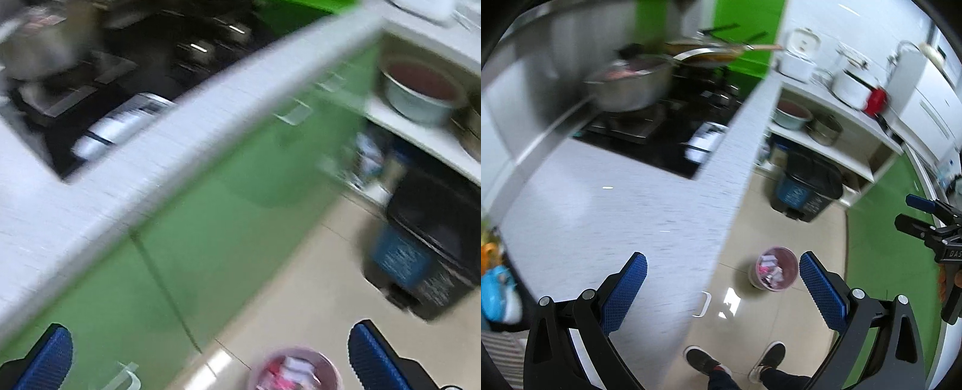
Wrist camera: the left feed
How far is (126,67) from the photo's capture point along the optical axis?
554 millimetres

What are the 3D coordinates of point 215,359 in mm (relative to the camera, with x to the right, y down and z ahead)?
(-74, 513, 951)

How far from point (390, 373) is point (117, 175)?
14.49 inches

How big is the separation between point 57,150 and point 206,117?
215 millimetres

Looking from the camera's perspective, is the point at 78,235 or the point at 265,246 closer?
the point at 78,235

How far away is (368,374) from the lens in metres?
0.090

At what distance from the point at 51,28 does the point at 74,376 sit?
1.810ft

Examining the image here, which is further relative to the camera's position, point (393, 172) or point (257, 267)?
point (393, 172)

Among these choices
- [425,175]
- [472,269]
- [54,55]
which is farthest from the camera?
[425,175]

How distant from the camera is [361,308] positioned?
3.425ft

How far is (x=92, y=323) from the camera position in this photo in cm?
41.4

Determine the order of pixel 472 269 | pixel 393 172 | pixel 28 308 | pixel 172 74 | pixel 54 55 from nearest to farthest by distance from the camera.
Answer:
pixel 28 308 → pixel 54 55 → pixel 172 74 → pixel 472 269 → pixel 393 172

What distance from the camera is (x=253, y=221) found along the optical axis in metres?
0.695

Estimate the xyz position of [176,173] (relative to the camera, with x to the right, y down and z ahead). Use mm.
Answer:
(-77, -26, 398)

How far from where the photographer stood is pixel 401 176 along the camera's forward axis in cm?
92.3

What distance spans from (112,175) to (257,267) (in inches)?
23.25

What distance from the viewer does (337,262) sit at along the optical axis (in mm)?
1166

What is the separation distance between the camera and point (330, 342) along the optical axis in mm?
972

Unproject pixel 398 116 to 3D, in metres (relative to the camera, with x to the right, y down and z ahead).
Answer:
(0.536, -0.276, 1.023)

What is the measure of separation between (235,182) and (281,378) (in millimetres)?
565

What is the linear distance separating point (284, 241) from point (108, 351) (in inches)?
24.09

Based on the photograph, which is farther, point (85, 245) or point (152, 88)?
point (152, 88)

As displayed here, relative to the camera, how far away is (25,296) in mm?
284
